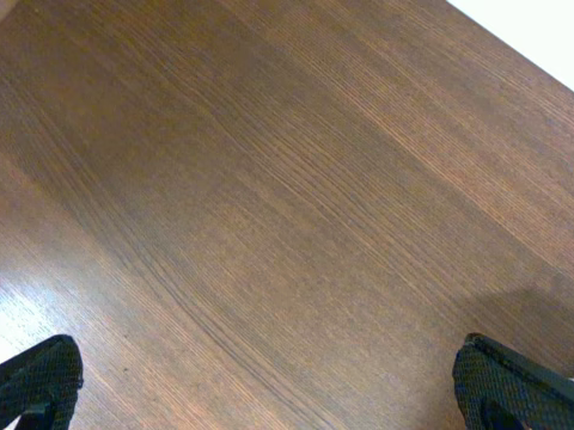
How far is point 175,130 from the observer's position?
0.406 meters

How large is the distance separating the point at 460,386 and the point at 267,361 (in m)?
0.306

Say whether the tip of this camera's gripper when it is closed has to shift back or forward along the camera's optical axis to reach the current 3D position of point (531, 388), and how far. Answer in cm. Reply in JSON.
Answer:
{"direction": "back", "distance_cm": 2.5}

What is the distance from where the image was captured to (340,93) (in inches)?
15.74

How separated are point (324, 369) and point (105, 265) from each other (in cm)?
24.4

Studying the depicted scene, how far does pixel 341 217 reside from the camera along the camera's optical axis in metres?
0.387

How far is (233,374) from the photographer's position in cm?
37.7

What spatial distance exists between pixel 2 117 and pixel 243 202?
28.9cm

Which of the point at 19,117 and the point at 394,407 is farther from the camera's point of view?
the point at 19,117

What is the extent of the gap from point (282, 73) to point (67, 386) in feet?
1.221

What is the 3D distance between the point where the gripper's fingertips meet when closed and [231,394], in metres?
0.318

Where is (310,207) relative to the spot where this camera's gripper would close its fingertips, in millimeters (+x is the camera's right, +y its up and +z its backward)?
(26, 42, -294)

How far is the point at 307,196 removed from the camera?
0.391 meters

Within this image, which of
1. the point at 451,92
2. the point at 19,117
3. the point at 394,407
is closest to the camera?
the point at 394,407

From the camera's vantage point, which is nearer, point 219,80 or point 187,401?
point 187,401

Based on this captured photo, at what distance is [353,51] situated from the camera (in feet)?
1.324

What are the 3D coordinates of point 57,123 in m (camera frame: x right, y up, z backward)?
(-0.250, 0.100, -0.415)

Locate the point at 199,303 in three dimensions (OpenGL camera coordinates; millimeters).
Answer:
(-88, -89, -386)

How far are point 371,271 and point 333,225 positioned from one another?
0.192 feet

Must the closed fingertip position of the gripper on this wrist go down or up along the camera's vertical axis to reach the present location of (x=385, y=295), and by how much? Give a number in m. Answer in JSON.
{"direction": "down", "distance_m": 0.044}

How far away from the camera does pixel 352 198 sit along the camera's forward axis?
388 millimetres

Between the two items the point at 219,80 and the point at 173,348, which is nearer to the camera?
the point at 173,348

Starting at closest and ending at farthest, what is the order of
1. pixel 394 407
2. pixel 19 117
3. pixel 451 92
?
pixel 394 407 < pixel 451 92 < pixel 19 117

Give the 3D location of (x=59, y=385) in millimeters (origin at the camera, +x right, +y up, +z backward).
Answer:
(-51, -38, -84)

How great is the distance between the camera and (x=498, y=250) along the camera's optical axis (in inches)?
14.76

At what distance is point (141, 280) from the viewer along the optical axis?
39.2 cm

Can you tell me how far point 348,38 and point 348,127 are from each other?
0.095 metres
